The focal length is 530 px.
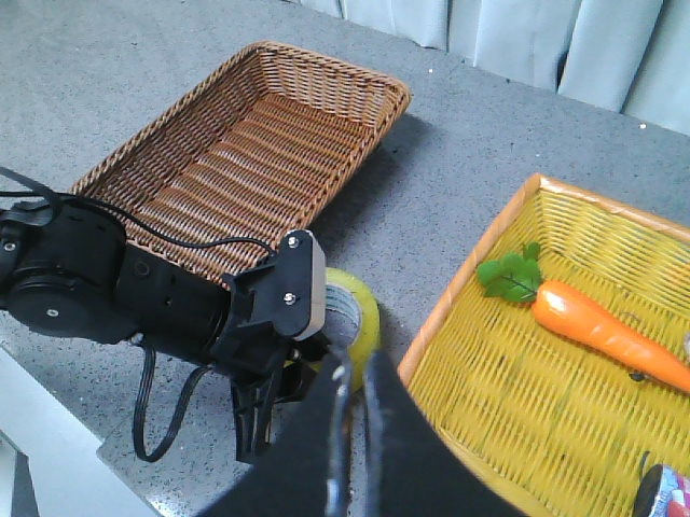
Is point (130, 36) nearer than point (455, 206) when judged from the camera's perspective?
No

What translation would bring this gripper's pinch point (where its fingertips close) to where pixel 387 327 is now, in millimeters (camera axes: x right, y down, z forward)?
(35, 43, 371)

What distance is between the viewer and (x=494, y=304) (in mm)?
468

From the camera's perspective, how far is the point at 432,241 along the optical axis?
543mm

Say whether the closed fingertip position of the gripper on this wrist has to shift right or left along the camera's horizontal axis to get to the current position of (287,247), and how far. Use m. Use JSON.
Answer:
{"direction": "left", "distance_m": 0.041}

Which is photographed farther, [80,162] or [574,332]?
[80,162]

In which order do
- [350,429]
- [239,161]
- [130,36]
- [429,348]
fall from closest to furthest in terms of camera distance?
1. [350,429]
2. [429,348]
3. [239,161]
4. [130,36]

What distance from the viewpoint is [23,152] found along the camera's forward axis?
0.685 metres

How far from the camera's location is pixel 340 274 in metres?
0.469

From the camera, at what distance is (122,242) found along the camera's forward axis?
304 millimetres

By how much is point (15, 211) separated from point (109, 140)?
439mm

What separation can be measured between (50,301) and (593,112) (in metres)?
0.602

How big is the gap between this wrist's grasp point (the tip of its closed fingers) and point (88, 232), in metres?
0.226

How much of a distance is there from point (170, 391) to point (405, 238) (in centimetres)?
26.8

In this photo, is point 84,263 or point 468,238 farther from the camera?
point 468,238

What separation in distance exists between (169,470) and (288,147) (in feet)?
1.203

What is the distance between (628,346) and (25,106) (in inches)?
31.32

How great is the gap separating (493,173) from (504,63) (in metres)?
0.172

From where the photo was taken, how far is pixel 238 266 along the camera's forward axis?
1.730 feet

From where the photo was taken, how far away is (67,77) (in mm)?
777

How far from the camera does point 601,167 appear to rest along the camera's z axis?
0.582 metres

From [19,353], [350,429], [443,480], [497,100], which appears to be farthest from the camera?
[497,100]

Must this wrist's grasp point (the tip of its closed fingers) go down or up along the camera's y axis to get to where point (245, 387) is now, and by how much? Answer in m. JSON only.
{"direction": "down", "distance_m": 0.062}

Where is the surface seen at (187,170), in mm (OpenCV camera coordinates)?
(-190, -90, 619)

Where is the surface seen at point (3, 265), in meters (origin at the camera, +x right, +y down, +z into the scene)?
(-0.172, 0.009, 0.265)

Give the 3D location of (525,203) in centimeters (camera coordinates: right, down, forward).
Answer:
(16.1, -4.0, 48.3)

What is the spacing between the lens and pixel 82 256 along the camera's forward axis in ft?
0.917
